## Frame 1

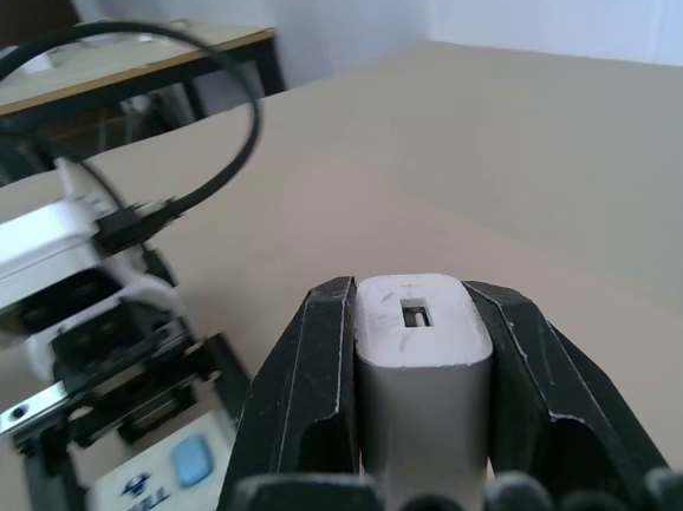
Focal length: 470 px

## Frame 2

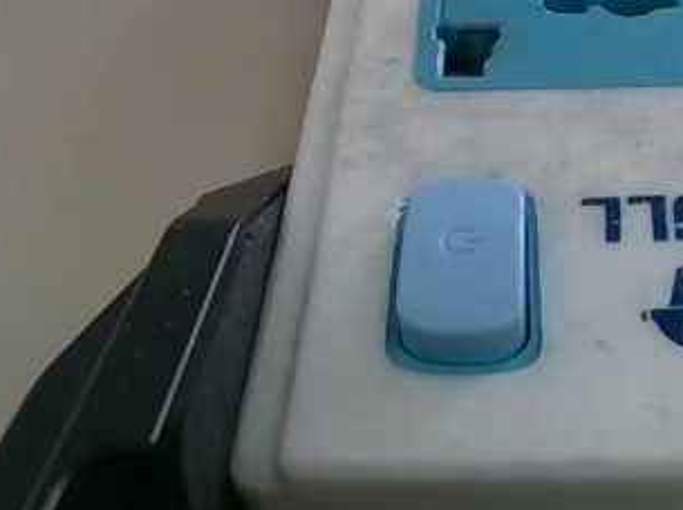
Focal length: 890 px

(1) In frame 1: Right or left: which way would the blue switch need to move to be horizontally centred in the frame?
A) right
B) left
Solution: A
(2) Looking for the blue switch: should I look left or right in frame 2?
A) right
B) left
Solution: A
